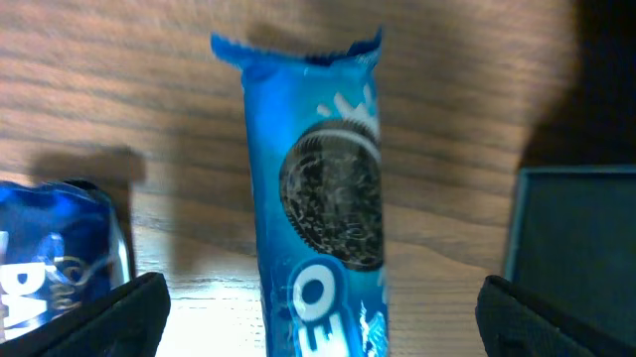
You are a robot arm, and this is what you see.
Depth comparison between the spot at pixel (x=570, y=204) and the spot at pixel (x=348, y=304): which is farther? the spot at pixel (x=570, y=204)
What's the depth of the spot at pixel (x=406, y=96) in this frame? 13.7 centimetres
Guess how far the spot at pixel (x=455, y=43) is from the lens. 13.9 centimetres
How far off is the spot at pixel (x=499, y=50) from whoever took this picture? 14.2 centimetres
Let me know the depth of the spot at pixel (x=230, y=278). 13.0 centimetres
